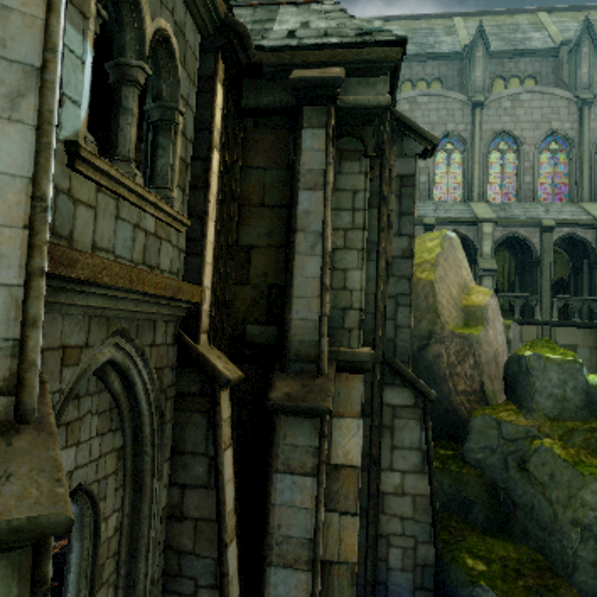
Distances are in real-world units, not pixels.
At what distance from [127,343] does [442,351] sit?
8.42 meters

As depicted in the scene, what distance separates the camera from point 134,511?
575cm

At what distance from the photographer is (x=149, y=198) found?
4.91 meters

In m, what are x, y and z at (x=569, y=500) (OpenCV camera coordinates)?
(3.97, 2.97, 8.54)

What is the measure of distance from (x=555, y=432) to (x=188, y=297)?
23.5 feet

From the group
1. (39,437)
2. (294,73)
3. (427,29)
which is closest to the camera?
(39,437)

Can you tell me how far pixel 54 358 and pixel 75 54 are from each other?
217 cm

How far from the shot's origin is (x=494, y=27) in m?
40.8

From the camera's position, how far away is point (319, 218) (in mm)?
7328

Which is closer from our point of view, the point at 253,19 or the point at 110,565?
the point at 110,565

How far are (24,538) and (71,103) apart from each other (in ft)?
9.26

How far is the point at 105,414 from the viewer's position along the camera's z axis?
5099 millimetres

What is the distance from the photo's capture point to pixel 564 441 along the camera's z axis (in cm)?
957

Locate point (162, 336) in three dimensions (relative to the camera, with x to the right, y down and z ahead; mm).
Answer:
(-1484, 397, 5716)

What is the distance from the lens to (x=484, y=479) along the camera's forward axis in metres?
10.3

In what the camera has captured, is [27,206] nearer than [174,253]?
Yes

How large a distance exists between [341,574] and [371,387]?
2820 millimetres

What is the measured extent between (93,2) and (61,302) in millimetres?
2321

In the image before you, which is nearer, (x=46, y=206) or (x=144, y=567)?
(x=46, y=206)

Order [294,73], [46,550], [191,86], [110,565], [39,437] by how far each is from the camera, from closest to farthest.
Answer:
[46,550]
[39,437]
[110,565]
[191,86]
[294,73]

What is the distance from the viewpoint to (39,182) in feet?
9.02

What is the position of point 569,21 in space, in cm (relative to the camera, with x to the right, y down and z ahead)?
(1946, -2030, 4071)

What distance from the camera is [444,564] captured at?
852 centimetres
